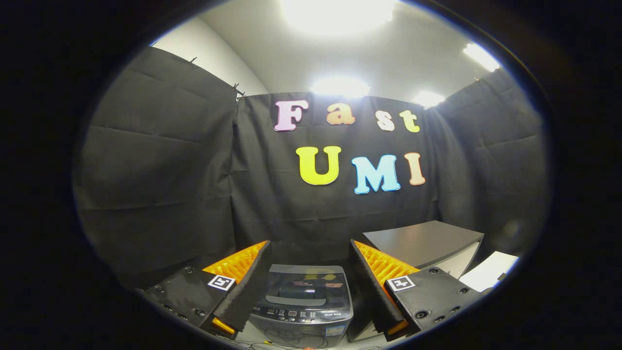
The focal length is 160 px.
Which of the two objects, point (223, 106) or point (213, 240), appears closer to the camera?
point (213, 240)

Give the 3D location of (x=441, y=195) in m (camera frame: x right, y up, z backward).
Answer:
(1.076, -0.137, -1.022)

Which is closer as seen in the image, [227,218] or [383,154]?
[227,218]

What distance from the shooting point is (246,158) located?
0.986 metres

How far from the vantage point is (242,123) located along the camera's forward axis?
104.0 centimetres

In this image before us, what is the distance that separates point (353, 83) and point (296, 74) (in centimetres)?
107.7

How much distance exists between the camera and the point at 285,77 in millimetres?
2156

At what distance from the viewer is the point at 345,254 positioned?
1008 mm

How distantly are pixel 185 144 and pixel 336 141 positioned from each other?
3.314 feet

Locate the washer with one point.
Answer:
(304, 301)

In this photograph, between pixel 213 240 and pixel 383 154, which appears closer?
pixel 213 240

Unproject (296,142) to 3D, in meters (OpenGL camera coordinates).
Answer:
(-0.130, 0.328, -1.121)

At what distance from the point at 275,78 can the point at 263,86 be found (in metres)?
0.304

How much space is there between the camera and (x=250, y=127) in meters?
1.053

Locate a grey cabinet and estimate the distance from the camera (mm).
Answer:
(427, 243), 346 mm

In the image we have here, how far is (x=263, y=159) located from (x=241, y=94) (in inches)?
33.69

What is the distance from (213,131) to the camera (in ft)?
2.766

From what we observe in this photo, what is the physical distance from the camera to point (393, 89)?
238.5cm

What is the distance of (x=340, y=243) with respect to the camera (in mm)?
1019
